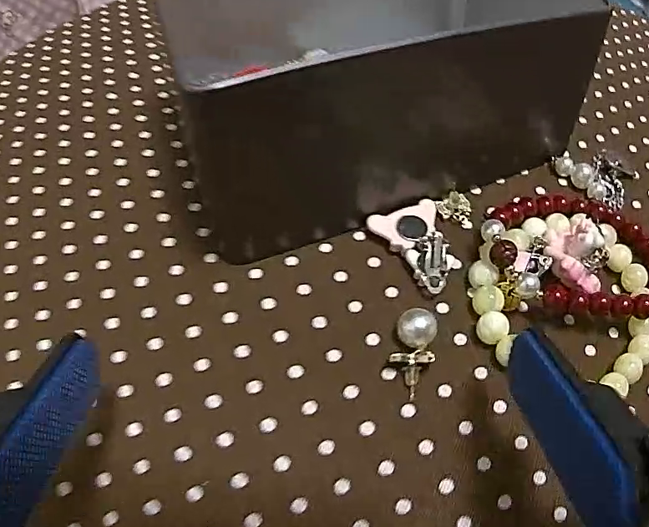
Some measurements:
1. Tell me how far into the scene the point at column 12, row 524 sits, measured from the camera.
6.6 cm.
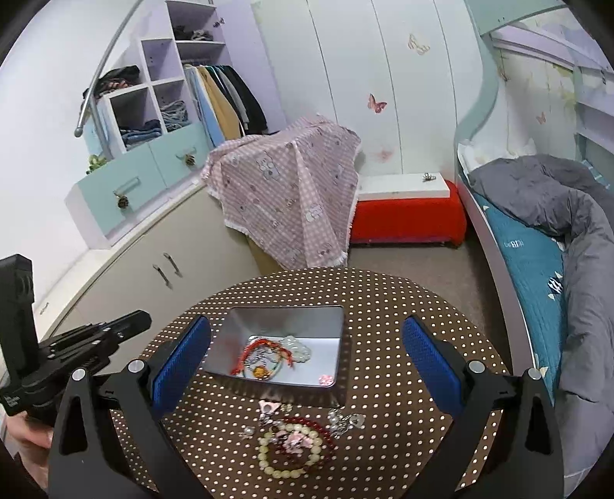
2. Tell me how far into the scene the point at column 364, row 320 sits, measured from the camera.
29.4 cm.
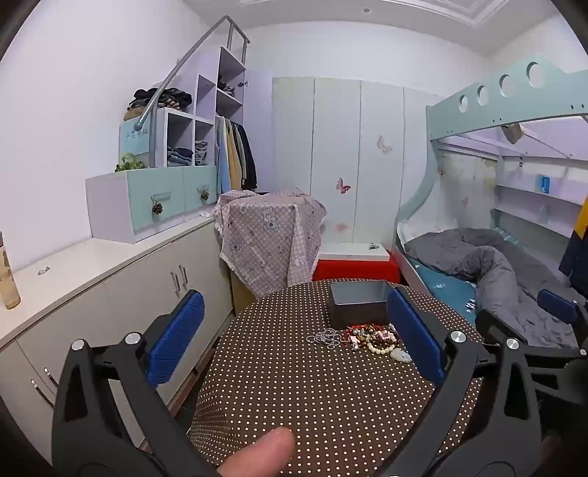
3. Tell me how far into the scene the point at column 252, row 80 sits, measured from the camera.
161.8 cm.
